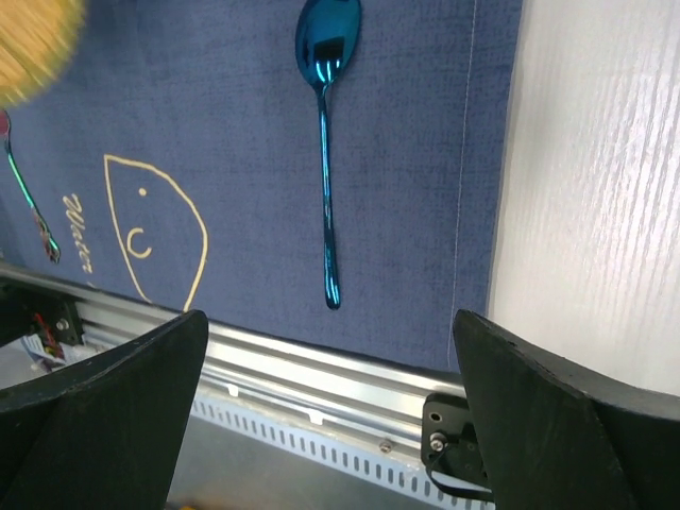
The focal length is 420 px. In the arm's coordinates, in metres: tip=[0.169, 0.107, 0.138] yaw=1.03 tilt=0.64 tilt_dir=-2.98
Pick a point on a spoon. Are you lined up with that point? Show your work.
Spoon: at (326, 32)
Going straight down, the gripper lands at: (420, 220)
Error right in the picture ≈ -0.060 m
Error up in the picture ≈ 0.103 m
Picture right, in the arm's axes = (cos(yaw), sin(yaw)) = (cos(1.03), sin(1.03)) = (0.515, 0.857)
Picture up, in the arm's axes = (-sin(yaw), cos(yaw)) = (-0.857, 0.515)
Move = error right × picture right + error up × picture up = -0.060 × (0.515, 0.857) + 0.103 × (-0.857, 0.515) = (-0.119, 0.002) m
Goal = tip + move = (0.169, 0.107) + (-0.119, 0.002) = (0.050, 0.109) m
Distance to move = √((-0.119)² + 0.002²) = 0.119 m
Lined up (within 0.02 m)? 0.119 ≥ 0.02, so no
